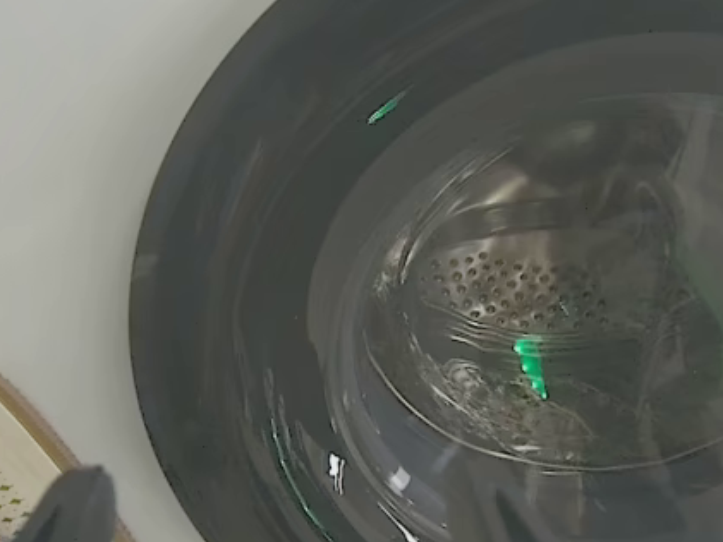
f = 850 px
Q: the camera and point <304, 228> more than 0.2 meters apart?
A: yes
